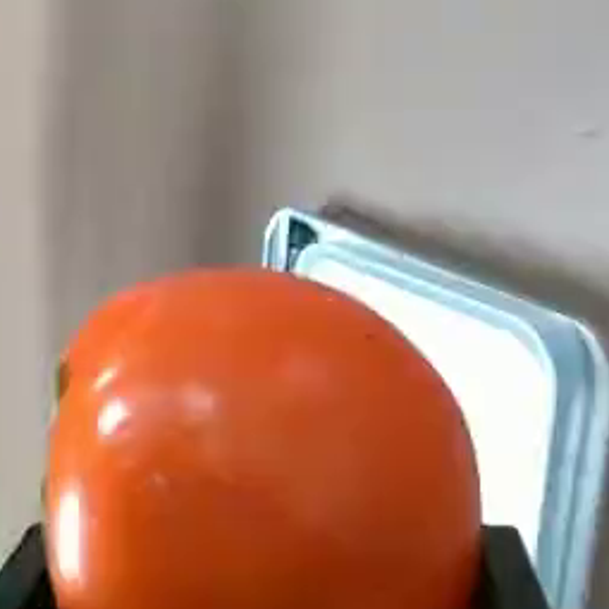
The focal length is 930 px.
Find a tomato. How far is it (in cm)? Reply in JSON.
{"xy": [261, 524], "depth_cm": 11.1}
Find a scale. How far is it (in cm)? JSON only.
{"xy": [483, 354], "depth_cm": 30.4}
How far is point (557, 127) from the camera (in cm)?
31.9
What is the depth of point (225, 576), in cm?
11.0
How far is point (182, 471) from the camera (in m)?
0.113
